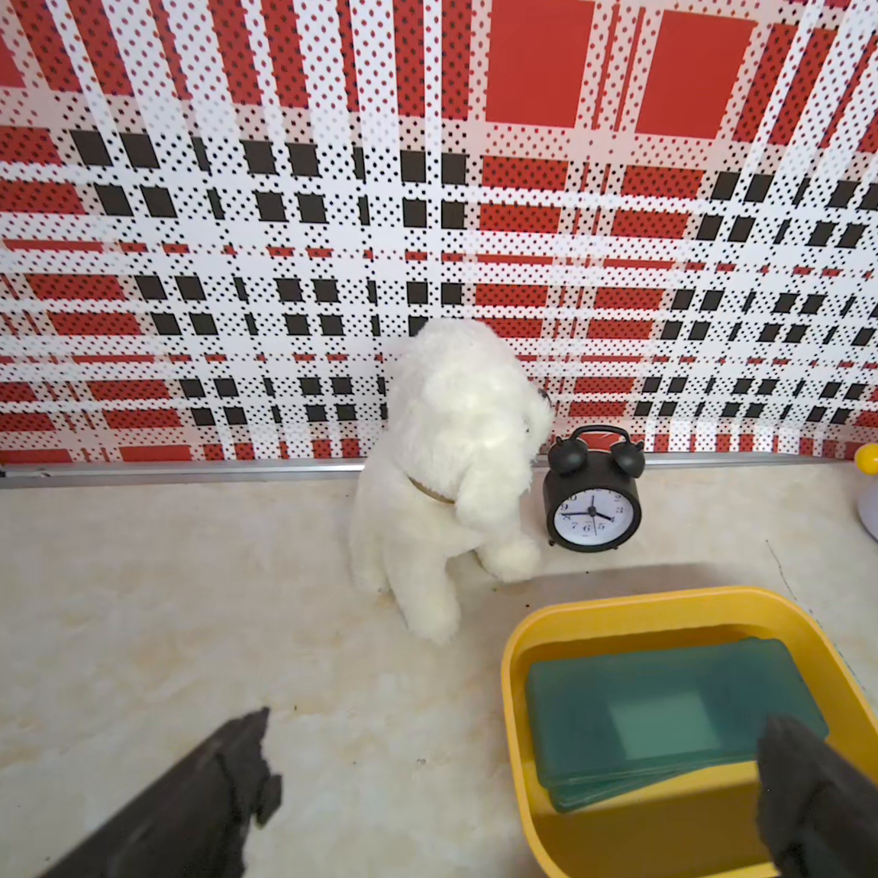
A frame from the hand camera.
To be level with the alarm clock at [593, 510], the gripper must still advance three hundred thirty-three millimetres.
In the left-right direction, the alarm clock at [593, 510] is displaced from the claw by seventy-nine millimetres to the right.
